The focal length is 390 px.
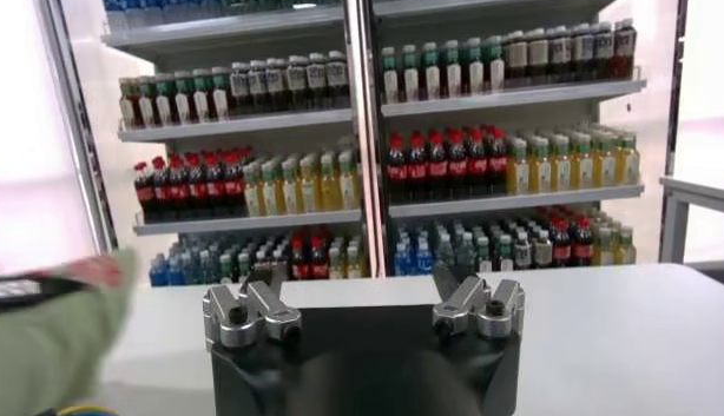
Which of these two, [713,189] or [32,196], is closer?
[713,189]

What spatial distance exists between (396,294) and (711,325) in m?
0.350

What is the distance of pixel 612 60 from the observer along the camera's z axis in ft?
4.257

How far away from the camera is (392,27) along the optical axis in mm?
1455

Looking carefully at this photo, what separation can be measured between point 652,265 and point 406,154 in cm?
93.6

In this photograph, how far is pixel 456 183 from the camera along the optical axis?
1398 mm

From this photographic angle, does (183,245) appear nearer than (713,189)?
No

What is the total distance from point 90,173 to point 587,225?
2.429 m

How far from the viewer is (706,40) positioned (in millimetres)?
1739

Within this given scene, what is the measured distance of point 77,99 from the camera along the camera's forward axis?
2.078m

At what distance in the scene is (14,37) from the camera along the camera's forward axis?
1947mm

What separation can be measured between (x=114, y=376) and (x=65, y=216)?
7.056ft

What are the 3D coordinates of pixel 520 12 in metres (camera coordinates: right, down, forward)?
(0.608, -0.749, 1.465)

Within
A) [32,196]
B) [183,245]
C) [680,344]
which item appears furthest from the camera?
[32,196]

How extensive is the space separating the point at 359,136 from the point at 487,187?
507mm

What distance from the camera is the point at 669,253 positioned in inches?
45.40

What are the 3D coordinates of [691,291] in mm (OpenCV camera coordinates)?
(406, 103, 465)

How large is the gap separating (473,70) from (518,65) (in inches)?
6.07

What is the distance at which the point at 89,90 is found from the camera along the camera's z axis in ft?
6.966

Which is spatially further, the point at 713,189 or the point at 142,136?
the point at 142,136

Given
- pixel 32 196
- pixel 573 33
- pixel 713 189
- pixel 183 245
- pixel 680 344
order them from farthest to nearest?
pixel 32 196, pixel 183 245, pixel 573 33, pixel 713 189, pixel 680 344

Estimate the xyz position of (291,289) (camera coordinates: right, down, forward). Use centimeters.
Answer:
(-11.2, 13.0, 61.7)

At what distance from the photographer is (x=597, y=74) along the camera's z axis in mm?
1324
